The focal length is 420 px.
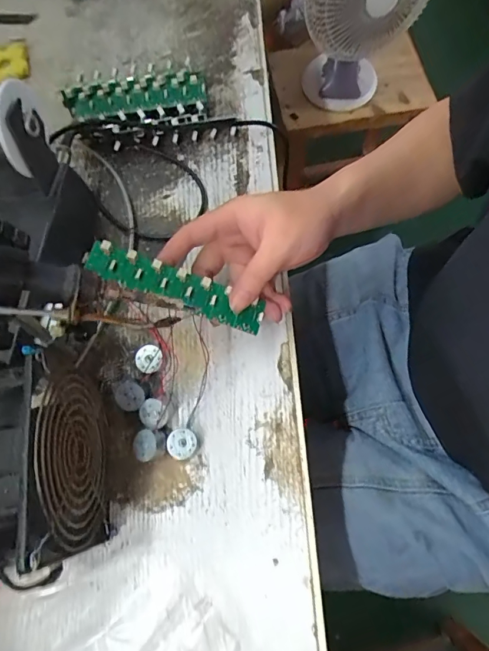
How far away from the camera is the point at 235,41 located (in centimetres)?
46.7

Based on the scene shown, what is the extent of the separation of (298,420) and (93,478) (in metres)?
0.157

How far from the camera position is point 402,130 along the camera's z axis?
409mm

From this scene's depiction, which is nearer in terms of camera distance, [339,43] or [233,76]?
[233,76]

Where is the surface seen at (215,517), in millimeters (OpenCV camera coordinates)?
(-22, 144, 313)

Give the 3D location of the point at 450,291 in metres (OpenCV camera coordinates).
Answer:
(0.187, -0.031, 0.378)

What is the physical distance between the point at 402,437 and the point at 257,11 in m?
0.504

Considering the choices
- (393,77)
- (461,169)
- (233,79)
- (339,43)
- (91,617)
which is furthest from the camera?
(393,77)

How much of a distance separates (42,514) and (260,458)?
0.158 metres

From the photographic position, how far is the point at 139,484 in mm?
325

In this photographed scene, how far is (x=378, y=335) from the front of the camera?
0.438 metres

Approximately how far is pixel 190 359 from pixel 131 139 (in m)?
0.231

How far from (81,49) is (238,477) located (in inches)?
19.90

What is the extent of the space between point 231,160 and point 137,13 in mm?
226

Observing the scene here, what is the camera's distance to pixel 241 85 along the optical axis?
0.449 meters

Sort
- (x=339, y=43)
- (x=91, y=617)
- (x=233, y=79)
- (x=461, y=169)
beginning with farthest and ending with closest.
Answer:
(x=339, y=43), (x=233, y=79), (x=461, y=169), (x=91, y=617)

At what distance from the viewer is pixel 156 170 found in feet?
1.395

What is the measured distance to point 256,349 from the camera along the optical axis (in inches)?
13.99

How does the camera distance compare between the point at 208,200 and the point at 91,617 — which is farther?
the point at 208,200

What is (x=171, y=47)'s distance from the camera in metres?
0.473

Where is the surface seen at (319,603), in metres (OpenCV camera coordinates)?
(0.052, 0.194, 0.291)

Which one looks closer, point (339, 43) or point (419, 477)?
point (419, 477)

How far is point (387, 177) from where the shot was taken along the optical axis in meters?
0.366
